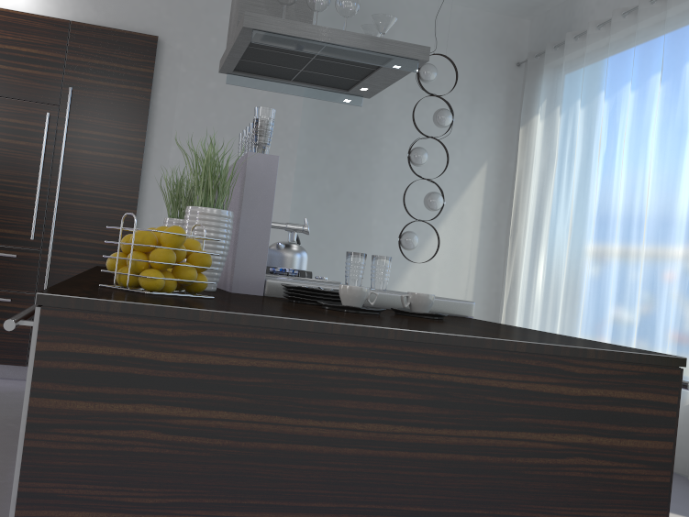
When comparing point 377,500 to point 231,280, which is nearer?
point 377,500

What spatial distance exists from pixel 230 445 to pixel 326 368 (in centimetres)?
22

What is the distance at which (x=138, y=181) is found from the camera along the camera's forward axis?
569 centimetres

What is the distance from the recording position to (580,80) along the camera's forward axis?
21.2 ft

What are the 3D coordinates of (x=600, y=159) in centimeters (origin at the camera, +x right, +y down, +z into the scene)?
(186, -72, 593)

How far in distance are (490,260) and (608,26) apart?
7.47ft

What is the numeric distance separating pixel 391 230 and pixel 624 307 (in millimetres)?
2285

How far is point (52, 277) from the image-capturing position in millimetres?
5544

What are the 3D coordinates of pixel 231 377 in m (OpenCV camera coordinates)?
(-0.20, 0.21, 1.45)

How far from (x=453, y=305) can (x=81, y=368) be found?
5.17 feet

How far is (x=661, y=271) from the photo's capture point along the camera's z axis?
5192 millimetres

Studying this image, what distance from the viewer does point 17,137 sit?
548 centimetres

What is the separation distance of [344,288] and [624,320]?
3.92m

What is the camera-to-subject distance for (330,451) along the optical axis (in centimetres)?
150

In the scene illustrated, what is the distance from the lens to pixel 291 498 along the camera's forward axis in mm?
1479

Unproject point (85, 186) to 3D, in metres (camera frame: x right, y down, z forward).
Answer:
(-1.79, -0.50, 5.60)

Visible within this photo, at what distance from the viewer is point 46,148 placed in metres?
5.53

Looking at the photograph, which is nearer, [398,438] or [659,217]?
[398,438]

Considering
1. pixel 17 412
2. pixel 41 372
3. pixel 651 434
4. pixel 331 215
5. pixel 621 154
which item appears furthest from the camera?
pixel 331 215

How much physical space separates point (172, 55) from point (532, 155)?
3.17 metres

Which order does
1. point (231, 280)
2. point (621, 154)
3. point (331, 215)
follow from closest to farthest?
point (231, 280) < point (621, 154) < point (331, 215)

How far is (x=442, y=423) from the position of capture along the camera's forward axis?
5.11 ft
